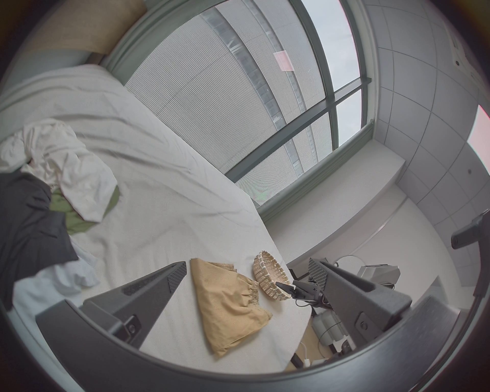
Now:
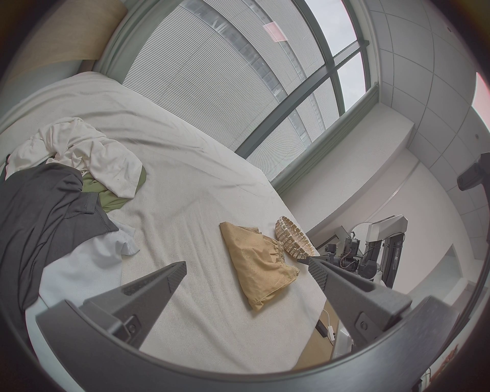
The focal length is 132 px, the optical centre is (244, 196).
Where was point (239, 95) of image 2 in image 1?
[237, 119]
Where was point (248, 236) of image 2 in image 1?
[220, 275]
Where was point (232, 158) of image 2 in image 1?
[220, 182]
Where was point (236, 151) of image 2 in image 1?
[226, 174]
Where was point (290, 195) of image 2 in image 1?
[274, 224]
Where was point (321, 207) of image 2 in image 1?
[306, 238]
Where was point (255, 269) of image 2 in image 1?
[221, 314]
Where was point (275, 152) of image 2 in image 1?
[265, 179]
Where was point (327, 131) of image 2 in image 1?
[319, 163]
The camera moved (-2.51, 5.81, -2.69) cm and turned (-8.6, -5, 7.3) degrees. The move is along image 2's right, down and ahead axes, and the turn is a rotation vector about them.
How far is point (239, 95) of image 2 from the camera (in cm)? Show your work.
In image 1: (237, 119)
Lens distortion: too large to triangulate
Depth by eye ≈ 107.1 cm
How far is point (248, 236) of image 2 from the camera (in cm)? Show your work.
In image 1: (220, 275)
Lens distortion: too large to triangulate
Depth by eye ≈ 43.9 cm
